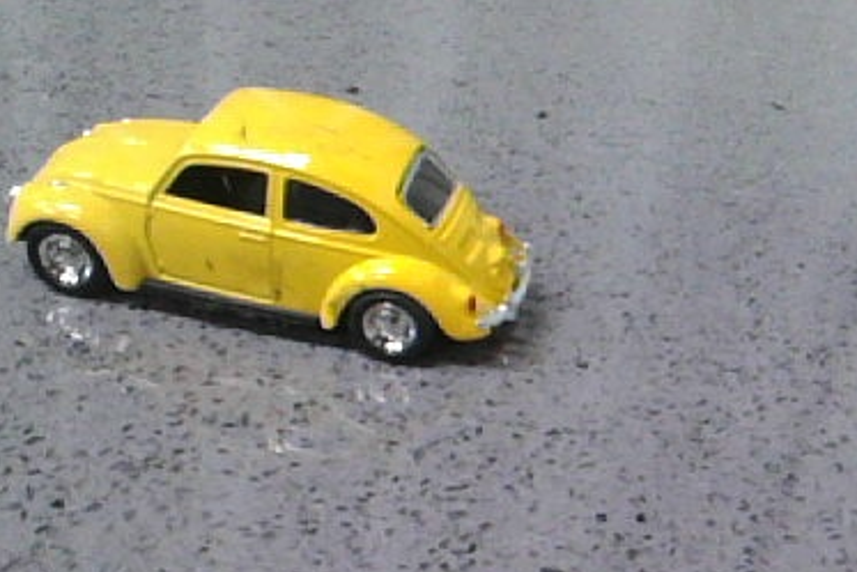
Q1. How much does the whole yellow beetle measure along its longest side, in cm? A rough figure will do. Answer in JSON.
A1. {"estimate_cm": 11}

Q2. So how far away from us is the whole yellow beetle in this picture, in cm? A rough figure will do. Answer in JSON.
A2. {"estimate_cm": 23}

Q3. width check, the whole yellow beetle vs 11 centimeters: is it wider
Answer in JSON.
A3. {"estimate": false}

